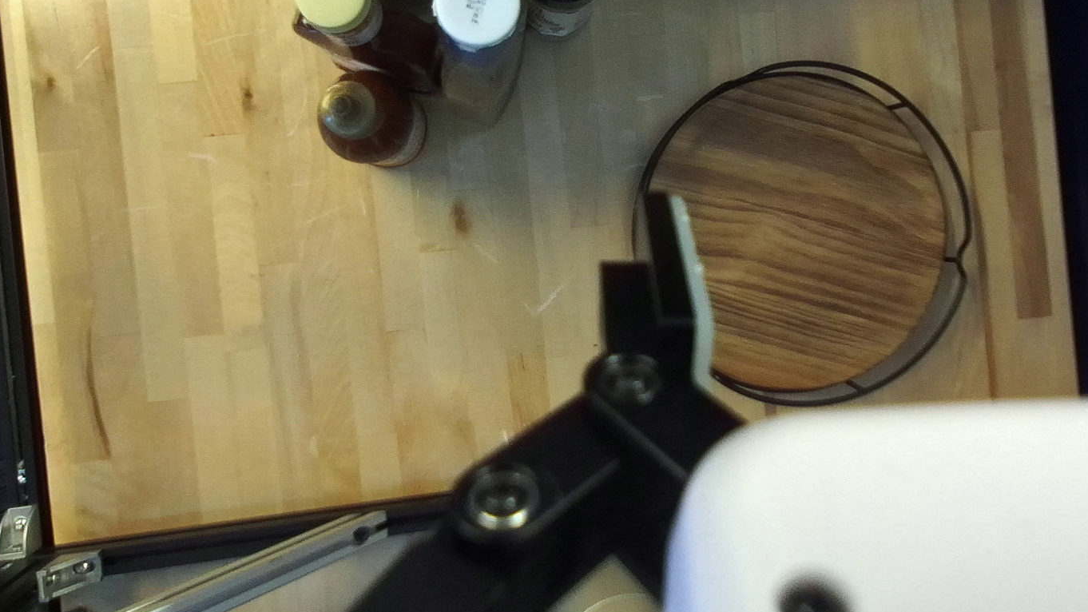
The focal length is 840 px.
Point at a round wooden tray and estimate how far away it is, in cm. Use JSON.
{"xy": [799, 168], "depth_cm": 60.8}
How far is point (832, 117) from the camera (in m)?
0.610
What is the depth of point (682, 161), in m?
0.603
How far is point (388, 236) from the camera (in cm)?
61.0
